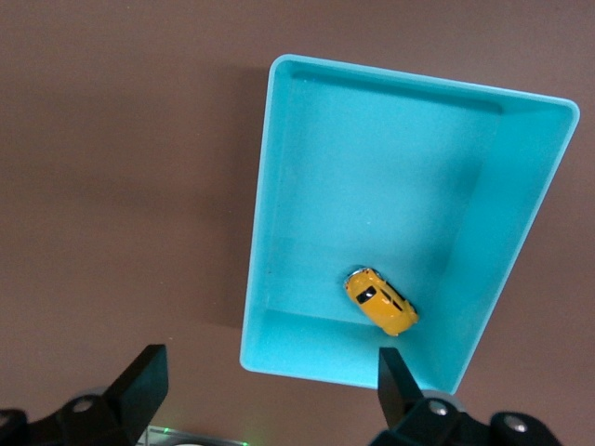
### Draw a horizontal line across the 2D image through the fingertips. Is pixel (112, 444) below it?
yes

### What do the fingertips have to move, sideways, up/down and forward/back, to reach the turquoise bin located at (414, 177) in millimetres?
141mm to the right, 85mm up and 247mm forward

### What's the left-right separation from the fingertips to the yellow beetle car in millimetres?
94mm to the right

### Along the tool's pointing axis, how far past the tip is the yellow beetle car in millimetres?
approximately 254mm

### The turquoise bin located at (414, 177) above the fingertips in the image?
yes

